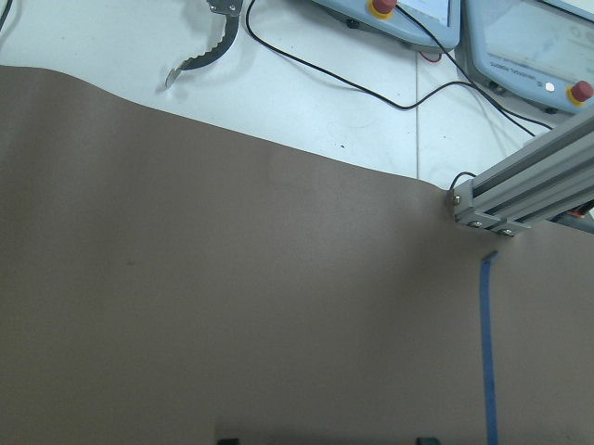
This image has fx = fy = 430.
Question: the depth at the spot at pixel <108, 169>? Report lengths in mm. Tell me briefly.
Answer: The spot at pixel <108, 169> sits 287 mm from the camera.

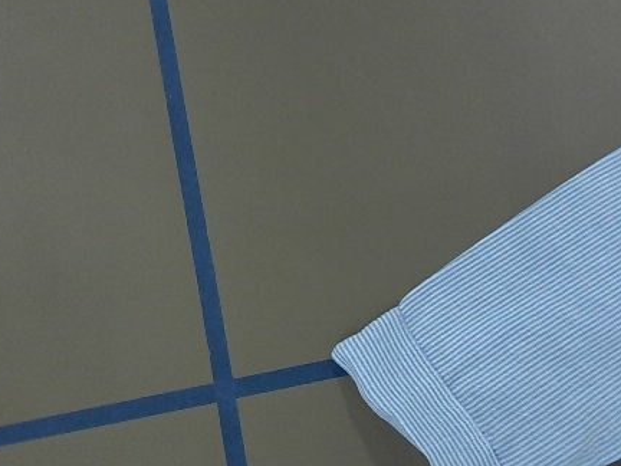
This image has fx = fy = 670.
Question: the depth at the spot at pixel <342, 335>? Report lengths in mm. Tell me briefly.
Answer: The spot at pixel <342, 335> sits 342 mm from the camera.

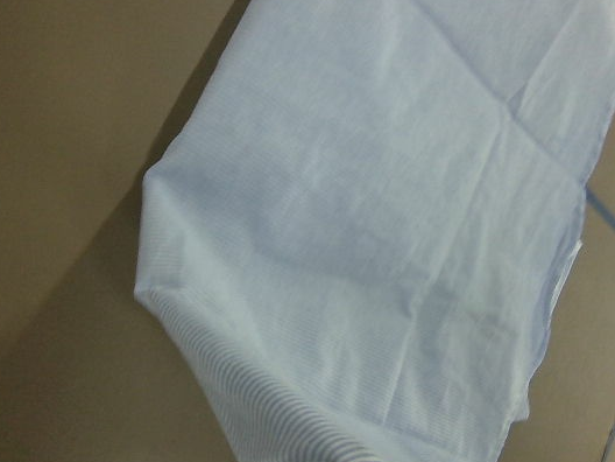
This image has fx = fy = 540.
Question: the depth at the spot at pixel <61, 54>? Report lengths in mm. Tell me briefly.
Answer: The spot at pixel <61, 54> sits 270 mm from the camera.

